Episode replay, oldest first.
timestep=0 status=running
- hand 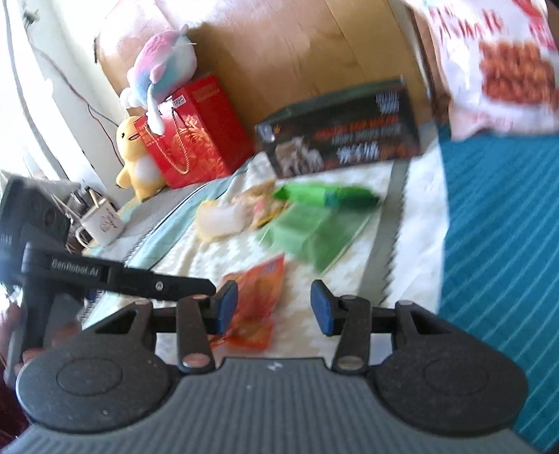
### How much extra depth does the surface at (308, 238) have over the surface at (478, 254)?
around 73 mm

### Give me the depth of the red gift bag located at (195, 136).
around 459 mm

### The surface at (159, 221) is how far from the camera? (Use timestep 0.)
around 427 mm

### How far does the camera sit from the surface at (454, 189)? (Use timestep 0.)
around 178 mm

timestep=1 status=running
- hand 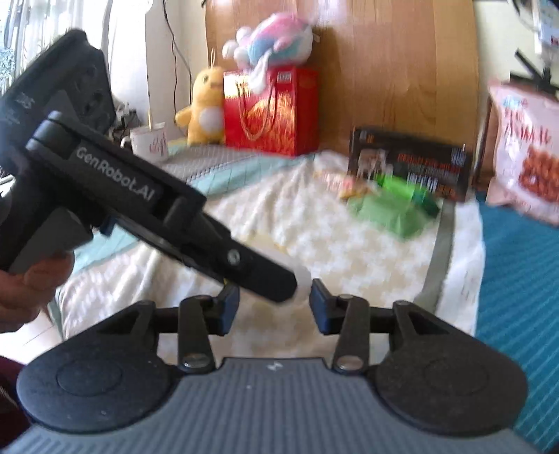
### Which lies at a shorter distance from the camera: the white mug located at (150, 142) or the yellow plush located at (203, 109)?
the white mug

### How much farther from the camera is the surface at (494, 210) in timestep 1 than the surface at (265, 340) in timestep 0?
113 mm

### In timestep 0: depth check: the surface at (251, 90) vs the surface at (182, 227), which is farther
the surface at (251, 90)

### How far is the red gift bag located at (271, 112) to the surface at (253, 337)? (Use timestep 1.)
around 482 mm

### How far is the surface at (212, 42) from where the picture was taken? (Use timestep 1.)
around 658 mm

